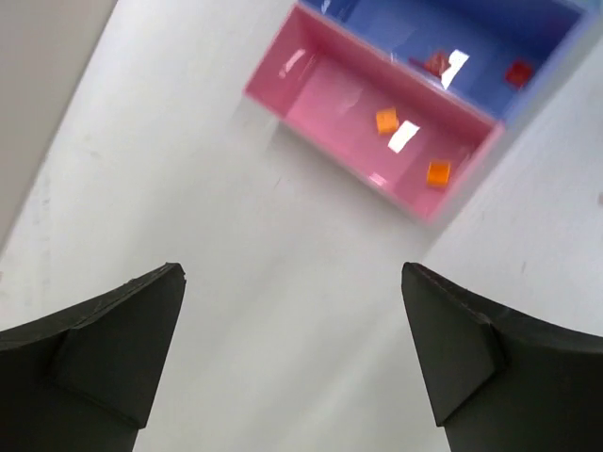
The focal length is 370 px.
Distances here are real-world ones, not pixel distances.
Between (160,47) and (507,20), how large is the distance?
324mm

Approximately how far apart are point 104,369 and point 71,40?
0.438 meters

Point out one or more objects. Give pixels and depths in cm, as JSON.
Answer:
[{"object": "pink bin", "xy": [325, 94], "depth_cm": 32.3}]

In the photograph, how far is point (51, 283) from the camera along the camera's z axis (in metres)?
0.456

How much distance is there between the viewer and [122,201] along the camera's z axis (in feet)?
1.350

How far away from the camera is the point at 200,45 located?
0.368 metres

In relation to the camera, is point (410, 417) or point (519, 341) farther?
point (410, 417)

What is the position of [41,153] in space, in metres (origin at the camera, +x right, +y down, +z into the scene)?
(-0.321, -0.096, 0.447)

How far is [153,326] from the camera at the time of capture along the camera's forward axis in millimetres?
122

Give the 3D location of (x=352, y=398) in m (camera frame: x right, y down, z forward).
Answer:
(0.044, 0.152, 0.333)

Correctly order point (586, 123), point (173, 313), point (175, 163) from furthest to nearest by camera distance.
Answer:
point (175, 163), point (586, 123), point (173, 313)

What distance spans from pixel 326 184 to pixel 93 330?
0.261 meters

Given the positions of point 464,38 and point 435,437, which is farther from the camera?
point 435,437

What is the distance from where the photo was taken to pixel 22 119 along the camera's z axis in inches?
15.91

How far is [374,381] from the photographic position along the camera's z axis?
0.326 metres

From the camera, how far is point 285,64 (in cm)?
29.1

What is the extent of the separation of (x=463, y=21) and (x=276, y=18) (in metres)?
0.163

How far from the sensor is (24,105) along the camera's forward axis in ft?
1.305
